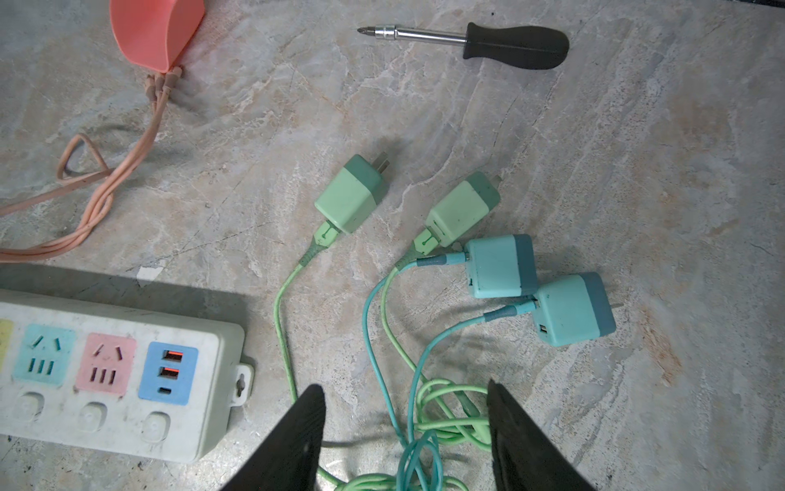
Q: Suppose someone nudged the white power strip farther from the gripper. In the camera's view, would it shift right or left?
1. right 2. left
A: 2
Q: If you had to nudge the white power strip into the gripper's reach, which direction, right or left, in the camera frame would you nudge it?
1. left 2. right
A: 2
